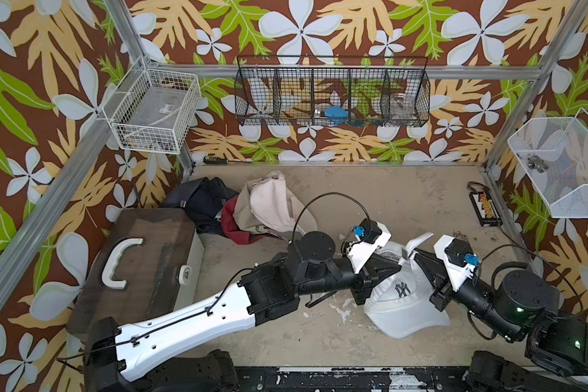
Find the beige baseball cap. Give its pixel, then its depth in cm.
(244, 217), 93.2 cm
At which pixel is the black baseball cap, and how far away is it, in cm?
(201, 198), 101.2 cm
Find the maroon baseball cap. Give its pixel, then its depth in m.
(232, 230), 0.937 m
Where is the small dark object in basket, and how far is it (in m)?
(535, 162), 0.863 m
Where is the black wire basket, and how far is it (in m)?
(280, 90), 1.019 m
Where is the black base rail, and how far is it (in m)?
(427, 384), 0.752 m
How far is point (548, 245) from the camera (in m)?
0.940
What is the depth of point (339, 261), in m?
0.559
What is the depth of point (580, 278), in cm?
82.5
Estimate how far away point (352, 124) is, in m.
0.960
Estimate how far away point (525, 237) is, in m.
1.079
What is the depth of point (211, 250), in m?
0.997
